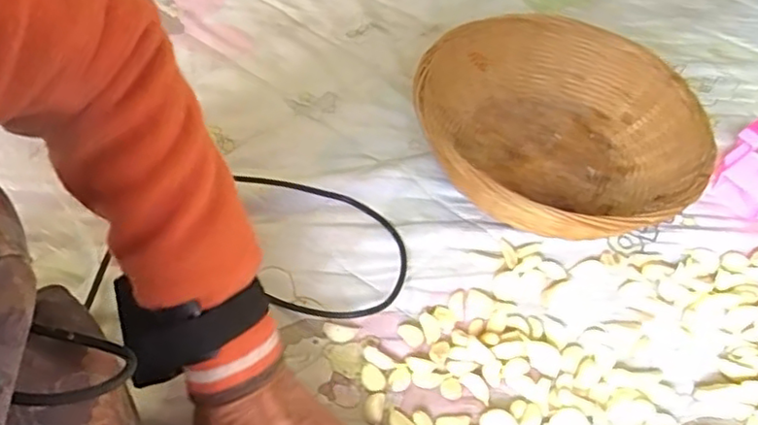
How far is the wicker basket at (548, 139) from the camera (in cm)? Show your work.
Endpoints: (418, 120), (710, 120)
True size: about 25.3 cm
Size in pixels = 710 - 418 = 292 px
Focal length: about 640 px
Distance = focal length * true size / size in pixels = 640 * 25.3 / 292 = 55.5 cm
